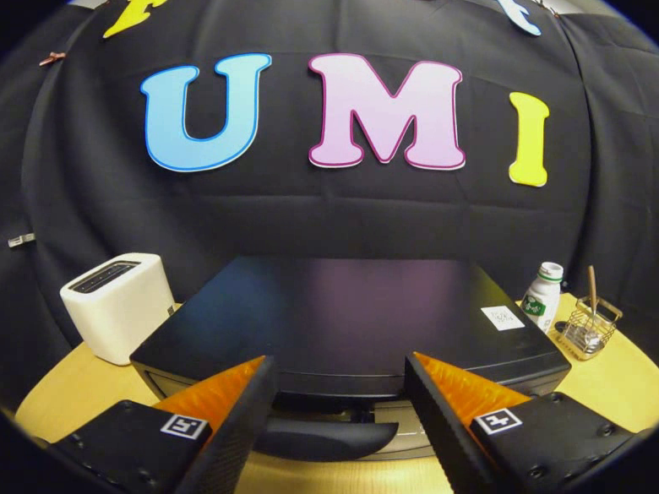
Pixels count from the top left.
Hey, which is nearer the camera, the small white bottle at pixel column 542, row 294 or the toaster oven at pixel column 351, row 318?
toaster oven
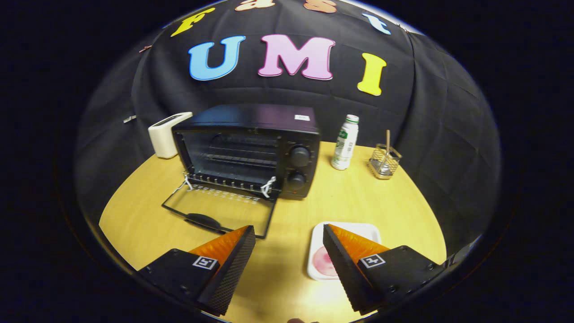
Hey, which is nearer the camera, the wooden table at pixel column 358, row 202 or the spot at pixel column 335, row 153?
wooden table at pixel column 358, row 202
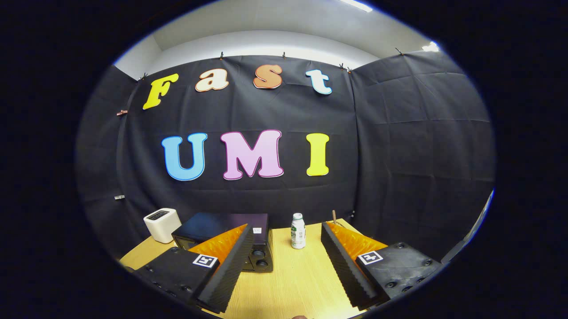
Hey, which is nearer the camera, the spot at pixel column 368, row 241 or the spot at pixel column 244, row 219?
spot at pixel column 368, row 241
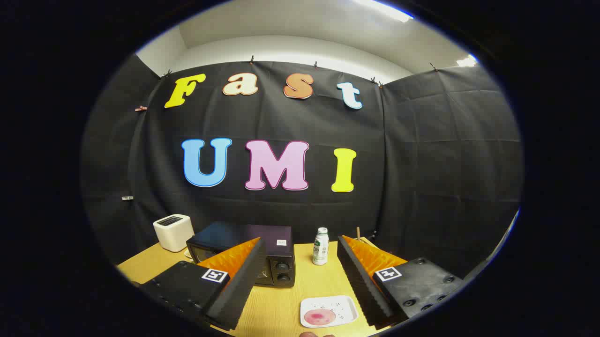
Hey, which is nearer the camera, the green label at pixel column 321, row 246 or the spot at pixel column 266, row 142?
green label at pixel column 321, row 246
